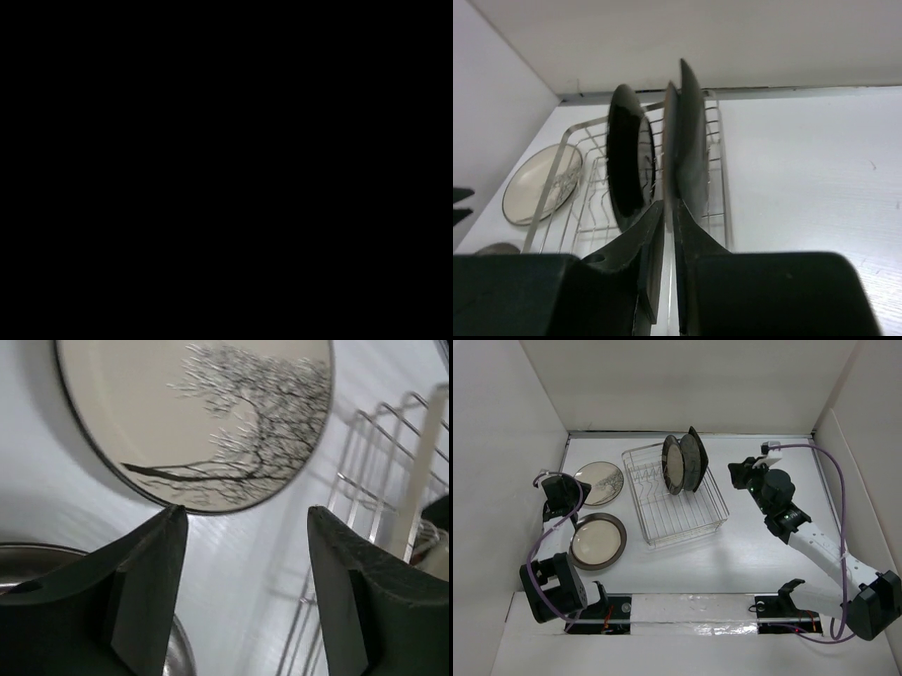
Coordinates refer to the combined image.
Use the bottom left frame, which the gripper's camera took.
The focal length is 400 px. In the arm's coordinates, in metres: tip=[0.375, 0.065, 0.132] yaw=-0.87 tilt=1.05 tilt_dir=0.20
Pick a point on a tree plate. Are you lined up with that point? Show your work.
Tree plate: pixel (193, 362)
Where the gripper would land, going straight down: (124, 493)
Error right in the image ~ 0.047 m
Error up in the image ~ 0.086 m
Image right, in the arm's axes = (cos(yaw), sin(yaw)) = (cos(-0.87), sin(-0.87)) = (0.645, -0.764)
Image up, in the arm's axes = (-sin(yaw), cos(yaw)) = (0.764, 0.645)
Move = error right * image right + error up * image up = 0.047 * (0.645, -0.764) + 0.086 * (0.764, 0.645) = (0.096, 0.020) m
Target = tip + move = (0.375, 0.065) + (0.096, 0.020) = (0.471, 0.085) m
Distance to move = sqrt(0.096**2 + 0.020**2) = 0.098 m
Lined up (within 0.02 m)? 0.098 >= 0.02, so no
